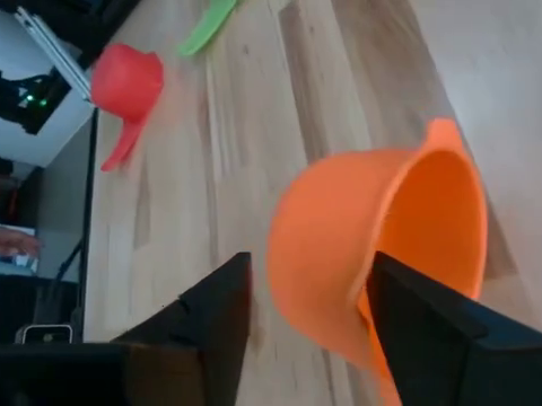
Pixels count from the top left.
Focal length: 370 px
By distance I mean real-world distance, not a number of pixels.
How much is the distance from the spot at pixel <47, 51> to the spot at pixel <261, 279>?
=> 18.9 inches
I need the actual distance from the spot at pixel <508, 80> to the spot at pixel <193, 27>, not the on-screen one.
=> 12.3 inches
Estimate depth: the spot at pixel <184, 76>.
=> 14.5 inches
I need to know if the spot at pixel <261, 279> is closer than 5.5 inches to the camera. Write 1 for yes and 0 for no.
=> 0
